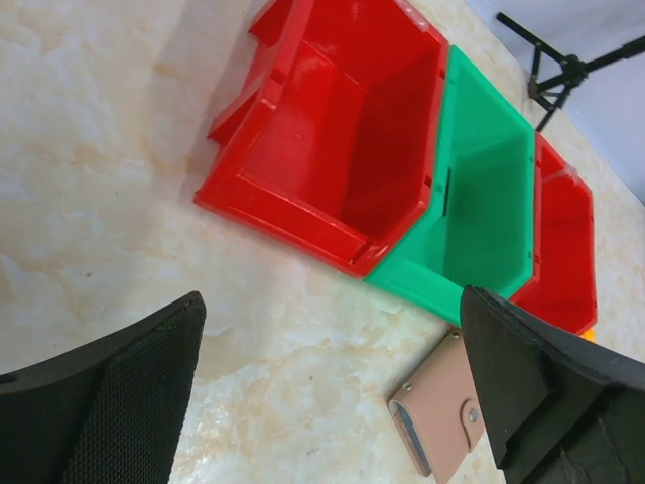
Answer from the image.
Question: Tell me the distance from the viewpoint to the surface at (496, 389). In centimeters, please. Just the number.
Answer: 11.7

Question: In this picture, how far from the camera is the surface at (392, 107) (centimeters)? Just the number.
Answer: 32.3

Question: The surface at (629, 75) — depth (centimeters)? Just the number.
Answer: 58.2

